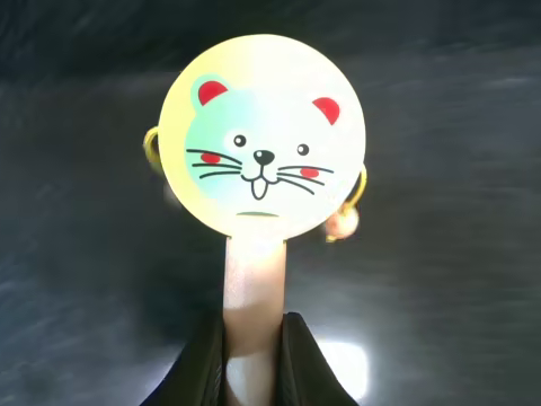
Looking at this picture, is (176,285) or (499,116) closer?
(176,285)

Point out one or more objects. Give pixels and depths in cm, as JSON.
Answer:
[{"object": "round rattle drum toy", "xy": [264, 152], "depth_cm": 8.7}]

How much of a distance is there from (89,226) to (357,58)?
161 millimetres

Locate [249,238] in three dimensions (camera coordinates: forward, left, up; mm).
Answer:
(89, 5, -9)

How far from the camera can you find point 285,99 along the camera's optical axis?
0.09m

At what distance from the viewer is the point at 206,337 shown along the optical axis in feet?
0.26

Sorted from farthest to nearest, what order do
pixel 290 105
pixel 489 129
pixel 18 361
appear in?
1. pixel 489 129
2. pixel 18 361
3. pixel 290 105

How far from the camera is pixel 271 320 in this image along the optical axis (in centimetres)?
8.8

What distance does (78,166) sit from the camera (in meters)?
0.17

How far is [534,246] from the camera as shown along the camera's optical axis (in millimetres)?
199

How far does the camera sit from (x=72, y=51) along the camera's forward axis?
0.583 feet

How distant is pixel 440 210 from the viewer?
0.640 ft

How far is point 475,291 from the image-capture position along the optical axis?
0.619ft

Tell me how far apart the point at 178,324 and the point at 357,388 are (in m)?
0.09

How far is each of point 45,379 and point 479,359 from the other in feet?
0.66

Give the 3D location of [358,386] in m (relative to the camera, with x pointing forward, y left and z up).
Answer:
(0.172, -0.041, -0.085)

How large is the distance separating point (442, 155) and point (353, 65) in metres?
0.07

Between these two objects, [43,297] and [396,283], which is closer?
[43,297]
